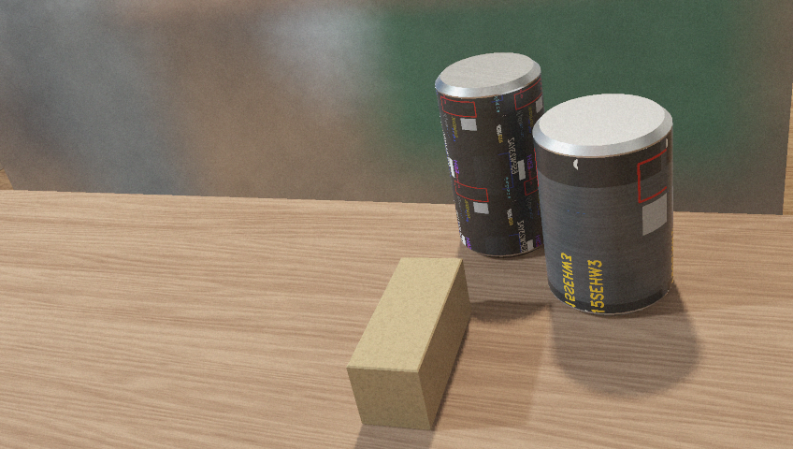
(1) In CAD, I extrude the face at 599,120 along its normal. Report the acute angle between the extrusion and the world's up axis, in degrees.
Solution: 0 deg.
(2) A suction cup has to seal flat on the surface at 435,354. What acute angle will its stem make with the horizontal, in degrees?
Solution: 0 deg.
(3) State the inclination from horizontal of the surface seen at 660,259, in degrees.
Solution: 90 deg.
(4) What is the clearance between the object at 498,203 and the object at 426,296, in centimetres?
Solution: 5.5cm.
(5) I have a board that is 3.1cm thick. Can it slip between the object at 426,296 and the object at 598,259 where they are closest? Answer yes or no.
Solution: Yes.
